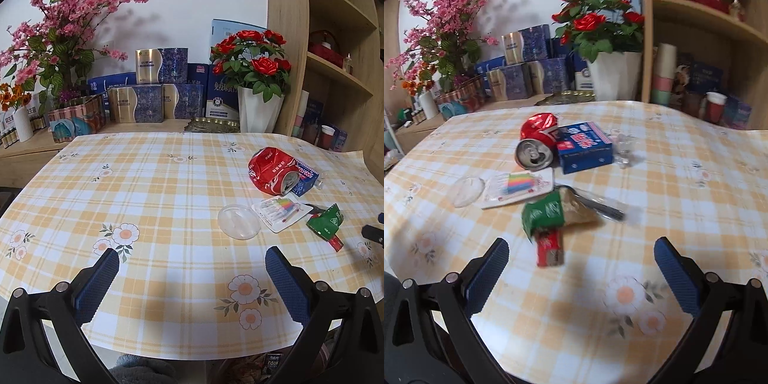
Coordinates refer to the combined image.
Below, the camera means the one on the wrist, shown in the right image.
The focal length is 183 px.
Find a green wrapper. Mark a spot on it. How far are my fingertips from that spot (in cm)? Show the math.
Where the fingertips would meet: pixel (583, 239), depth ~ 12.9 cm
Green wrapper: pixel (543, 213), depth ~ 17.1 cm
Ahead = object depth - fingertip depth = 17.1 - 12.9 = 4.2 cm
Right of the fingertips ~ -3.8 cm
Down from the fingertips ~ -1.3 cm
Distance = sqrt(ahead**2 + right**2 + down**2) = sqrt(4.2**2 + (-3.8)**2 + (-1.3)**2) = 5.8 cm
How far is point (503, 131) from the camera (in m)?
0.40
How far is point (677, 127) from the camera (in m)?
0.38
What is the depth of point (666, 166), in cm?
27.5
